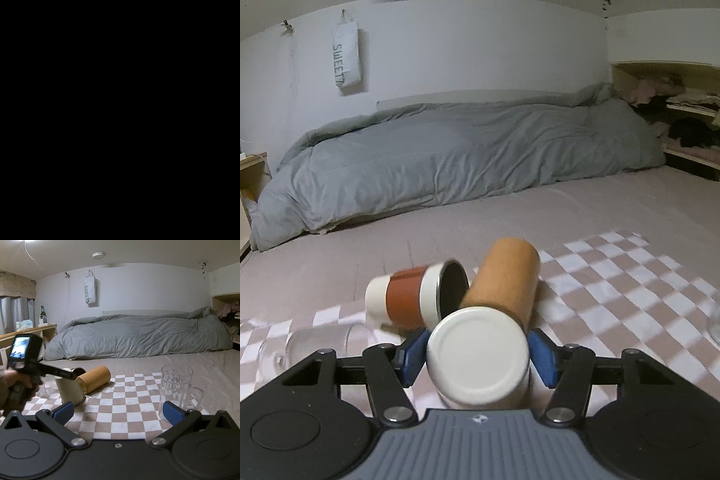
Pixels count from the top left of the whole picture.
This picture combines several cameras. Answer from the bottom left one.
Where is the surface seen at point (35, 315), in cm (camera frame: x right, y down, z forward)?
(-106.0, -57.7, 142.1)

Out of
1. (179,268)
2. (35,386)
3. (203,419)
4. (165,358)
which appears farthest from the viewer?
(179,268)

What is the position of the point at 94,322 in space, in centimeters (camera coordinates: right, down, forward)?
(-25.7, -38.0, 135.1)

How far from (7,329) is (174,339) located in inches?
61.97

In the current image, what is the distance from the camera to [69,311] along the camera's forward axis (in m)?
1.43

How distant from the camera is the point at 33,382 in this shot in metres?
0.23

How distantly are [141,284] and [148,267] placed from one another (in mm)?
239

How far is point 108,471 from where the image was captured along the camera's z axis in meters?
0.04

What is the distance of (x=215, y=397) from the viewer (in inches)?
17.99

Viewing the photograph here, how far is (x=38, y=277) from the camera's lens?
122.1 centimetres

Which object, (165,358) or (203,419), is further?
(165,358)

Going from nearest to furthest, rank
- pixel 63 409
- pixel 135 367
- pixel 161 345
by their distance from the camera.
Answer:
pixel 63 409
pixel 135 367
pixel 161 345

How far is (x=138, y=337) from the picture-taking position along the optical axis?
1.16 m

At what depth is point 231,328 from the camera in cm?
117.8

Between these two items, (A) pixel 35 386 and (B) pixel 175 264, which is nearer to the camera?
(A) pixel 35 386

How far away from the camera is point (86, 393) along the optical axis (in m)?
0.45

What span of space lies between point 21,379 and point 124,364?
0.79m

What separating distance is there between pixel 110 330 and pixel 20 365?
41.28 inches

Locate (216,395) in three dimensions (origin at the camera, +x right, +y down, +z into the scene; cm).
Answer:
(41.2, 14.5, 46.2)

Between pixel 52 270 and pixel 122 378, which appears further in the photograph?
pixel 52 270

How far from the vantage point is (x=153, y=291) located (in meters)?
1.37

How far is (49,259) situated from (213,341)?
172.7 centimetres

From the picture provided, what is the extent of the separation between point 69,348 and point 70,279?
0.87 m
